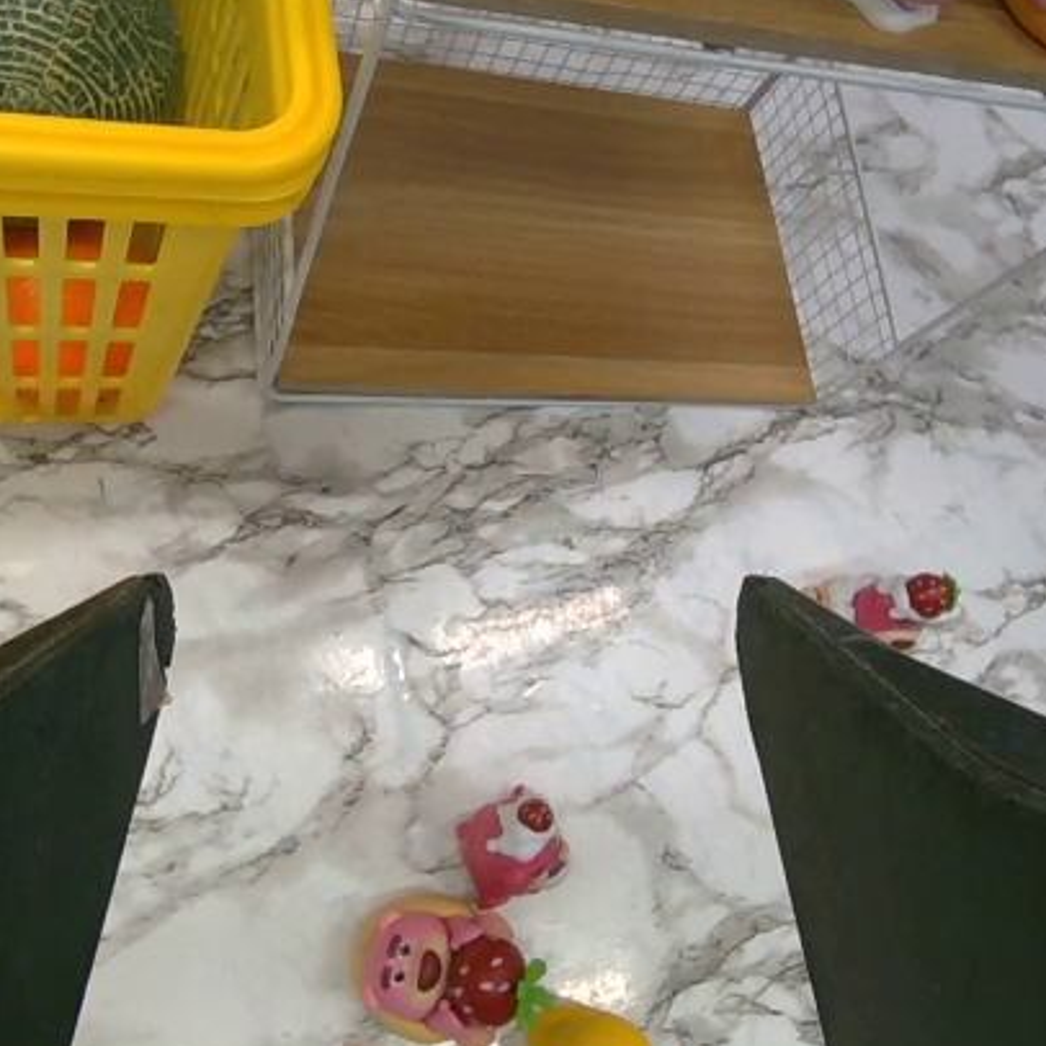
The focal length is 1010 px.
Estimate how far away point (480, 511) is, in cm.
47.8
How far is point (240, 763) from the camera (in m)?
0.408
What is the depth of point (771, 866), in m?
0.469
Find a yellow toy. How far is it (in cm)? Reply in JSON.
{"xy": [580, 1044], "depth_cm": 37.6}
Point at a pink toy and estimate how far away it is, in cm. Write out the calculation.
Pixel: (513, 843)
Edges: (494, 804), (530, 892)
Size in the image = √((530 − 494)² + (892 − 804)²) = 95 px
True size ≈ 3.5 cm
Distance = focal length × true size ÷ size in the image = 1010 × 3.5 ÷ 95 = 37.2 cm
